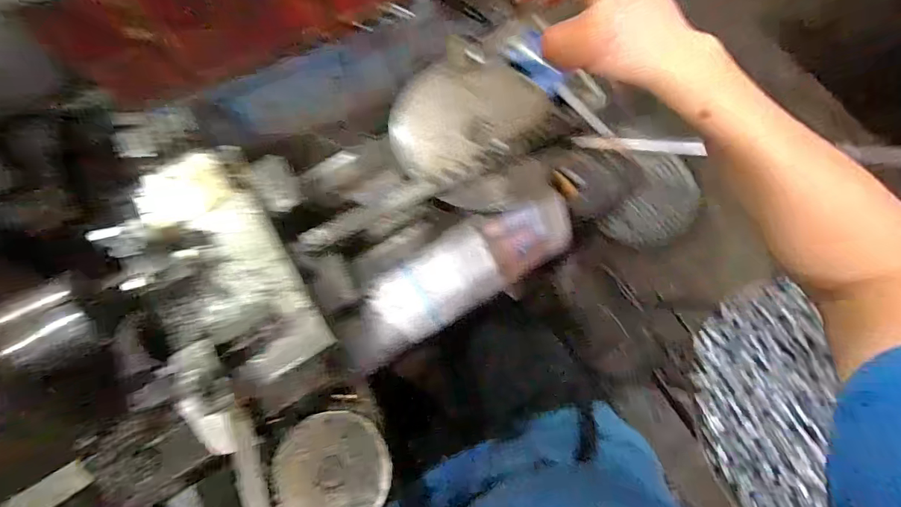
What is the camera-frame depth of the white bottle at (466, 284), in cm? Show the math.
Edge pixels: (343, 343), (565, 204)
True size parallel to the image plane ≈ 35.1 cm
Size in pixels = √((565 - 343)² + (343 - 204)²) = 262 px
Focal length ≈ 440 px
Distance = focal length × true size / size in pixels = 440 × 35.1 / 262 = 58.9 cm
